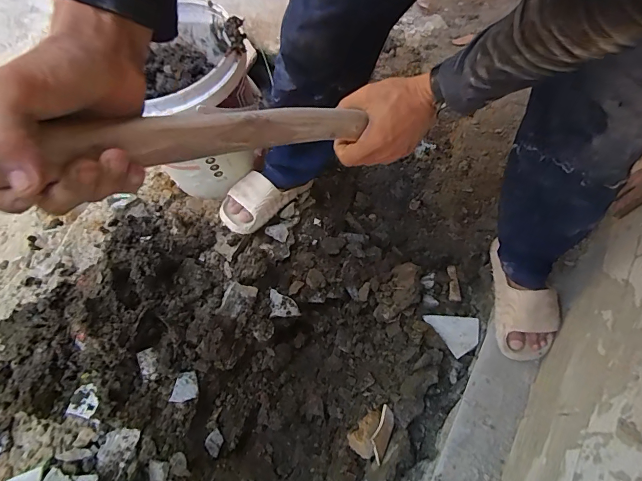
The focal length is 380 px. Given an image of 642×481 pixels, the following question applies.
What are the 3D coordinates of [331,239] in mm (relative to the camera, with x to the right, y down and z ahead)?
(29, -2, 1056)

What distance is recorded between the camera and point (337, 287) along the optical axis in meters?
0.952

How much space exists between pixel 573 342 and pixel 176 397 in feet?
2.644

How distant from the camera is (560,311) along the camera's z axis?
0.825 metres

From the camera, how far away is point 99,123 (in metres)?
0.265

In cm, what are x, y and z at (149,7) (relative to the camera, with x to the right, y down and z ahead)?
(-13.0, -17.8, 28.6)

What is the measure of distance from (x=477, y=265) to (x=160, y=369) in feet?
2.597

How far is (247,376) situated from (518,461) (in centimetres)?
59.2

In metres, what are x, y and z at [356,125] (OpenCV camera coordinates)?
(0.042, -0.136, 0.446)

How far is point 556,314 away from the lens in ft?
2.668

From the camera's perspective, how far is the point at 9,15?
1440 mm

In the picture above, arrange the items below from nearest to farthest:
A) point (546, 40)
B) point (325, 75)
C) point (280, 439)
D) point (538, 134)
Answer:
point (546, 40) → point (538, 134) → point (325, 75) → point (280, 439)

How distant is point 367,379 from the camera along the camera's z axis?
88.8cm

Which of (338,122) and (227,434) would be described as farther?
(227,434)

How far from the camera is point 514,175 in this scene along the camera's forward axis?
26.74 inches

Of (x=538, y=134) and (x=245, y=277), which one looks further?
(x=245, y=277)

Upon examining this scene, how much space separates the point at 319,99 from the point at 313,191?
1.125 ft

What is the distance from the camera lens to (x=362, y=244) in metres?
1.034

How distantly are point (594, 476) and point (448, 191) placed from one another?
773mm

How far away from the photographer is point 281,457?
87.5 centimetres

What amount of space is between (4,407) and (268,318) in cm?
55.8

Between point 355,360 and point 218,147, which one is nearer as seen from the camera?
point 218,147

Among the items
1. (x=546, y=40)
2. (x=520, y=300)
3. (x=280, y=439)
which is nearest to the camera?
(x=546, y=40)
